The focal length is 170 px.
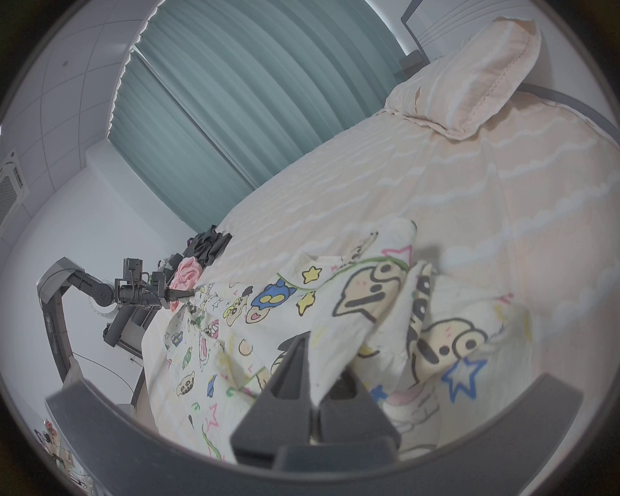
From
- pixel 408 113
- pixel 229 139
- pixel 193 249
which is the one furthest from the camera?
pixel 229 139

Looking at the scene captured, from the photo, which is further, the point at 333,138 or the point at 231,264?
the point at 333,138

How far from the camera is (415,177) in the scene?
188 mm

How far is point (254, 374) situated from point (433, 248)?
184mm

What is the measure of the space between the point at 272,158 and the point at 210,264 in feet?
4.062

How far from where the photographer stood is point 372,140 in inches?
15.78

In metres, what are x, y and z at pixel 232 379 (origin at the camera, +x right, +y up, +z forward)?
(-0.075, -0.128, 0.128)

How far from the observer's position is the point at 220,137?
1312 millimetres

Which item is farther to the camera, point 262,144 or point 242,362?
point 262,144

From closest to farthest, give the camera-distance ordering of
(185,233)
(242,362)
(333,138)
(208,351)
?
(242,362) < (208,351) < (333,138) < (185,233)

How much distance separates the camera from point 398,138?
308mm

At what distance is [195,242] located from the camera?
713 millimetres

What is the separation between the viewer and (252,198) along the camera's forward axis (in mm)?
1111

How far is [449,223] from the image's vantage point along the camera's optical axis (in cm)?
12.0

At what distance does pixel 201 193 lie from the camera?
70.03 inches

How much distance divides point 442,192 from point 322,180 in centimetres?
30.8

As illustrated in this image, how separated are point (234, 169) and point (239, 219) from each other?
3.431ft

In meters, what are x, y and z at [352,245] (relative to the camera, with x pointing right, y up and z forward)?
(0.048, 0.003, 0.185)

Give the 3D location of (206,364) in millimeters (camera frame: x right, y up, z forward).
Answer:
(-141, -159, 176)

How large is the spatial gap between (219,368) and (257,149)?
1.658 m

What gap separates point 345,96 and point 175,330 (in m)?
1.615

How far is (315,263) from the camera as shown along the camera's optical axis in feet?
0.573

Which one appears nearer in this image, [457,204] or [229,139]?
[457,204]
